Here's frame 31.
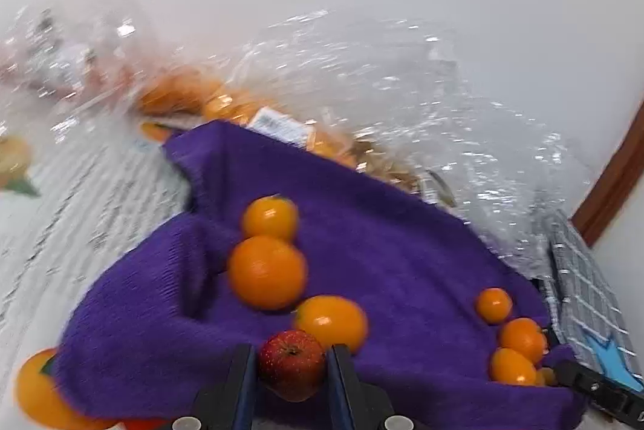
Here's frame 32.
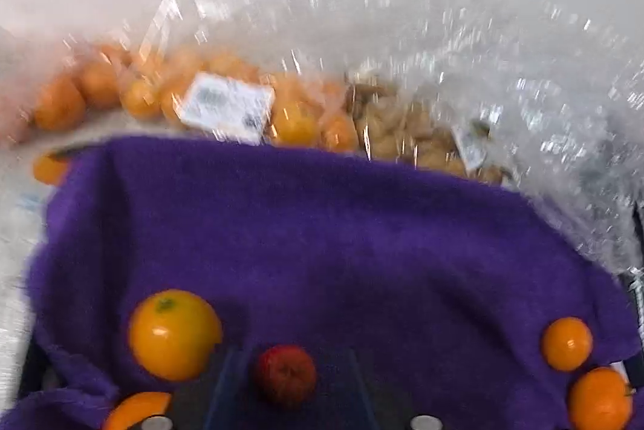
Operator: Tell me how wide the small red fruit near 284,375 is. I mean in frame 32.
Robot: ~2.2 cm
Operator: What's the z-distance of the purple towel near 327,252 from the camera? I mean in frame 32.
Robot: ~19.3 cm
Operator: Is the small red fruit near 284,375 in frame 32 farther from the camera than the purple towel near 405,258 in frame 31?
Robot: No
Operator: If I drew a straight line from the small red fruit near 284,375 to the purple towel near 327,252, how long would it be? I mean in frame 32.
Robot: ~7.9 cm
